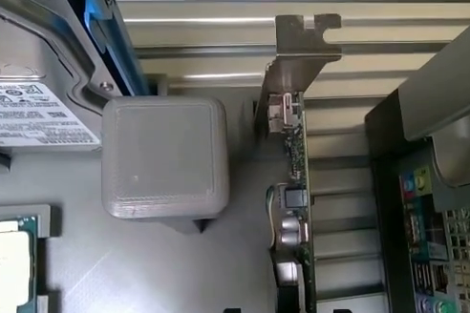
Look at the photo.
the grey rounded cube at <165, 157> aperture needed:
3 cm.
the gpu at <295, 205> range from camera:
15 cm.
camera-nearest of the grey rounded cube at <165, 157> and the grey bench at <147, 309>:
The grey rounded cube.
